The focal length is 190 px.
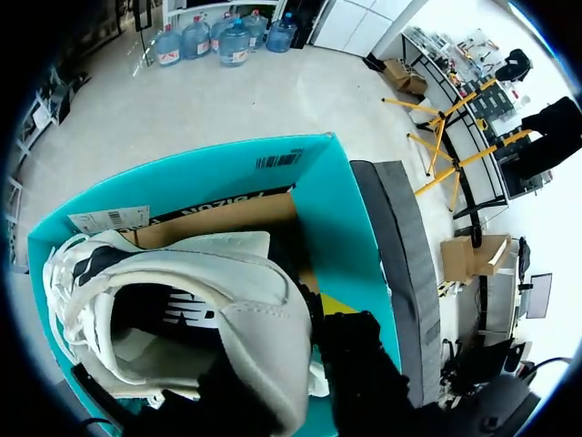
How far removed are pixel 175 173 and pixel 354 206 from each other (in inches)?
5.97

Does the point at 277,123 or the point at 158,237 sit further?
the point at 277,123

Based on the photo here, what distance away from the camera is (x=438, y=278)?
1.433 m

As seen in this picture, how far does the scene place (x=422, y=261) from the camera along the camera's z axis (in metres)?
0.366

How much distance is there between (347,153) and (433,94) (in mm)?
2010

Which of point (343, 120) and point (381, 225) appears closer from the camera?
point (381, 225)

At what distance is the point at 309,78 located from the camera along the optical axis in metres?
1.408

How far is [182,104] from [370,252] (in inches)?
62.33

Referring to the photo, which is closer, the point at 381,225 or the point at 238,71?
the point at 381,225

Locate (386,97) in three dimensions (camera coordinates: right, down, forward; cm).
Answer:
(93.8, -145.7, 171.1)

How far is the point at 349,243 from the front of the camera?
17.3 centimetres

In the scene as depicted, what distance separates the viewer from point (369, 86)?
1670mm

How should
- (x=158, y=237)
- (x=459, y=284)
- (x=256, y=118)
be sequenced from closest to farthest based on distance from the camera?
(x=158, y=237), (x=256, y=118), (x=459, y=284)

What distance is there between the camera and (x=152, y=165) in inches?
4.01

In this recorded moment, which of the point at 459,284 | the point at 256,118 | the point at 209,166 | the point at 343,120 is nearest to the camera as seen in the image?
the point at 209,166

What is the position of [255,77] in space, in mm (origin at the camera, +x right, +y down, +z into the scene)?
(-415, -1241, 1236)

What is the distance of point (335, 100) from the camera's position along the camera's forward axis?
1429 mm

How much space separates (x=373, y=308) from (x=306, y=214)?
5.63 inches

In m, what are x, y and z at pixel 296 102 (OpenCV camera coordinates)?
(-0.070, -0.961, 1.292)

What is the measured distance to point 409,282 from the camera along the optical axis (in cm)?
34.1

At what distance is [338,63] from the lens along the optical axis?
1.622m

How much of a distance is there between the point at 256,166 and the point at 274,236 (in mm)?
124

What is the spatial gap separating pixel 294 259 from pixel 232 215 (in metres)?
0.108
